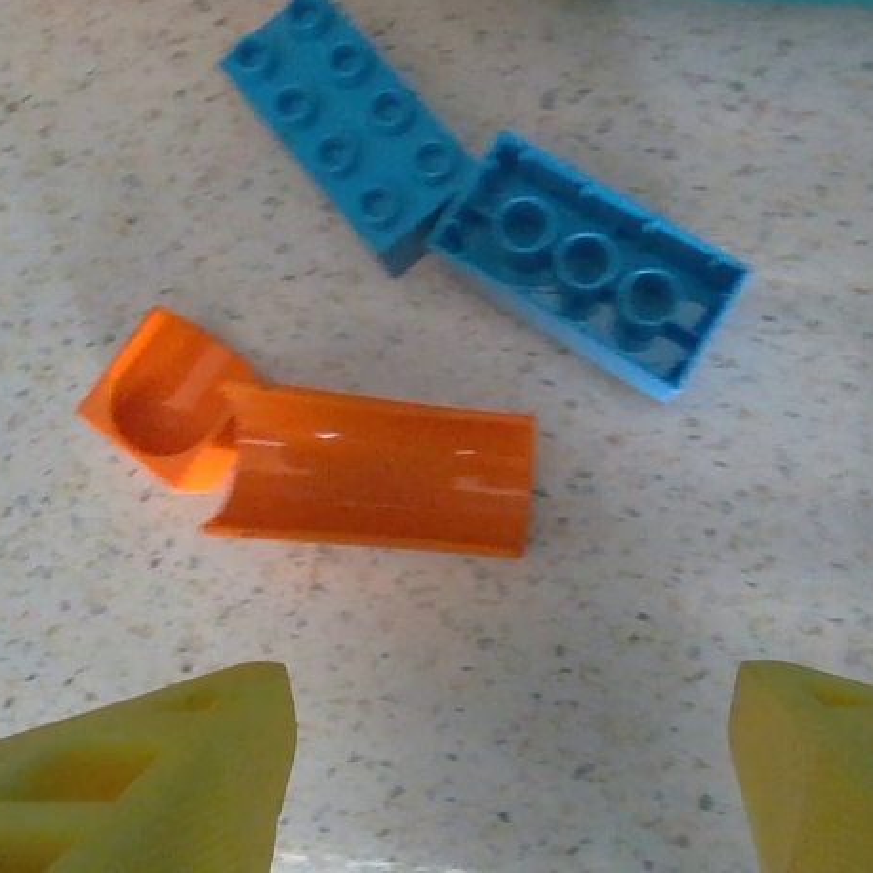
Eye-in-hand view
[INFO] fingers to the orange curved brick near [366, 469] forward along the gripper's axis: 72mm
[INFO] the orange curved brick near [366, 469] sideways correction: 30mm left
